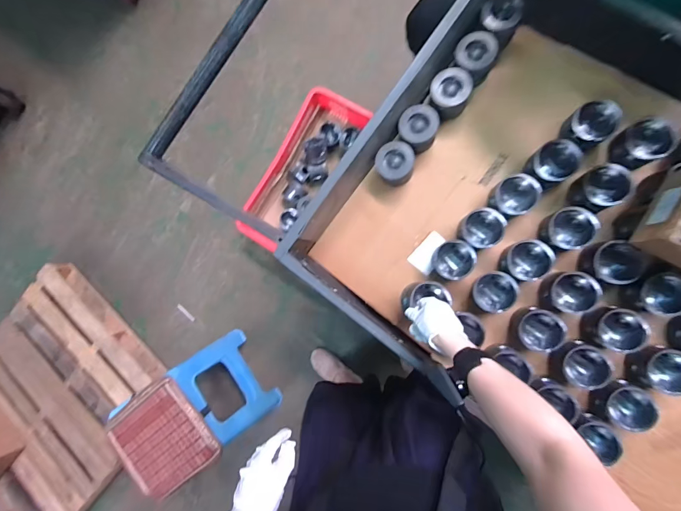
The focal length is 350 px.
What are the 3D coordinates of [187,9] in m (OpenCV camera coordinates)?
(-0.677, -1.085, 1.516)

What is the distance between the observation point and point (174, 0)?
4.919 feet

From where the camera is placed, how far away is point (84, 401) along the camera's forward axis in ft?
4.562

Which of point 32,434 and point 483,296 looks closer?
point 483,296

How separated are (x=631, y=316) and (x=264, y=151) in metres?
1.290

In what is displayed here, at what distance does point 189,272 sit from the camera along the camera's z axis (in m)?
1.487

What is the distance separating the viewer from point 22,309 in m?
1.482

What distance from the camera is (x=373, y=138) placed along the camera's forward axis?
746 mm

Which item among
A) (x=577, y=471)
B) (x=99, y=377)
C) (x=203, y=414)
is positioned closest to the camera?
(x=577, y=471)

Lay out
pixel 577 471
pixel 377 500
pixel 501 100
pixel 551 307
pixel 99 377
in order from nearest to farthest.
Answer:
pixel 577 471 → pixel 377 500 → pixel 551 307 → pixel 501 100 → pixel 99 377

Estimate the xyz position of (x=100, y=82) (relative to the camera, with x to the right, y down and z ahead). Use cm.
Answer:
(-101.8, -73.1, 144.2)

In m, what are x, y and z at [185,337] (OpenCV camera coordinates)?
(-0.661, 0.349, 1.460)

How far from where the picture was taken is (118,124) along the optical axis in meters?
1.485

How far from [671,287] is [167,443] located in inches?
49.62

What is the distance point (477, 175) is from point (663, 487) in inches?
28.17

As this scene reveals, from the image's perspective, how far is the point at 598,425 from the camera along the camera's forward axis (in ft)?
2.308

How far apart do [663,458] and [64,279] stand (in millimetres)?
2024

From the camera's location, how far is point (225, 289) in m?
1.480

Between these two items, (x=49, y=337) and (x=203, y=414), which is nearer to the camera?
(x=203, y=414)

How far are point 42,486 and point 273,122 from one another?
176.4cm

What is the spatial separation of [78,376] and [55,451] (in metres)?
0.302

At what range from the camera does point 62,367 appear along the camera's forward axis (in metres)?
1.420

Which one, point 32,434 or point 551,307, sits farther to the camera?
point 32,434
